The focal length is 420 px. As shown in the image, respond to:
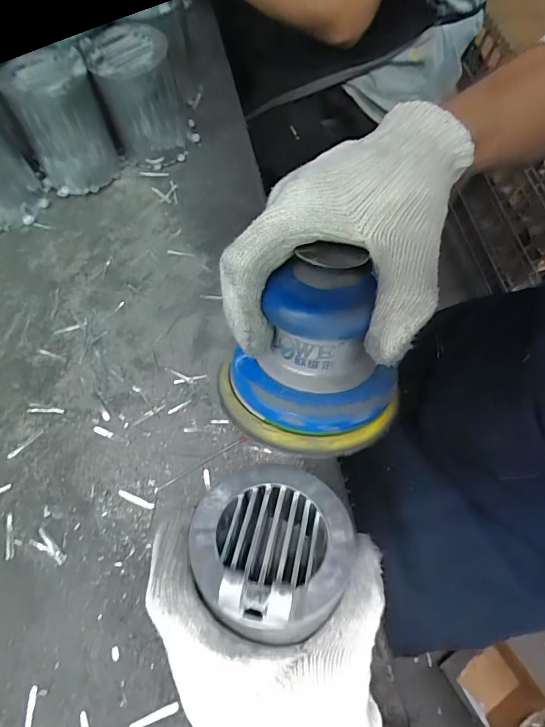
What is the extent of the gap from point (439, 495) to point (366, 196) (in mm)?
331

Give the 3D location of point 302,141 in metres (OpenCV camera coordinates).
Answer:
(0.053, -0.387, 0.732)

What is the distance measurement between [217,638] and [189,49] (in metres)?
0.634

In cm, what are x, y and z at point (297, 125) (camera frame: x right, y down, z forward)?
(4.4, -42.0, 74.2)

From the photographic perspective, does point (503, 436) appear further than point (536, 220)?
No

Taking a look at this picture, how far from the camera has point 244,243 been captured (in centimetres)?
19.9

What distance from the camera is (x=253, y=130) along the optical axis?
29.28 inches

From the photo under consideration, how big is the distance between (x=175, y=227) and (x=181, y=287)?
86mm

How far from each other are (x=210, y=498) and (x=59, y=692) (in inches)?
8.75

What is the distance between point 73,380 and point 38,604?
0.635 ft

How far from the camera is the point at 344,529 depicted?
8.94 inches

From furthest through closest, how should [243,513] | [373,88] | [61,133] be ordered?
[373,88] > [61,133] > [243,513]

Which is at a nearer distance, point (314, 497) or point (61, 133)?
point (314, 497)

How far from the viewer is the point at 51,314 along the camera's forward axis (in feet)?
1.461

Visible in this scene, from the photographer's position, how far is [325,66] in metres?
0.653

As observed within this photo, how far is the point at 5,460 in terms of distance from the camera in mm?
386

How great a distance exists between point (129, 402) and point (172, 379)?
4.5 cm

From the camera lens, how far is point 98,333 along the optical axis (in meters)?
0.435

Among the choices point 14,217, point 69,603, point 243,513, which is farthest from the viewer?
point 14,217

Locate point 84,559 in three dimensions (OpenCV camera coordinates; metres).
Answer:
(-0.156, 0.162, 0.348)

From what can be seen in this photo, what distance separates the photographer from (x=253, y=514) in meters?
0.238

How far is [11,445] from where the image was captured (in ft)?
1.283

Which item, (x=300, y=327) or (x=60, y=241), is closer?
(x=300, y=327)
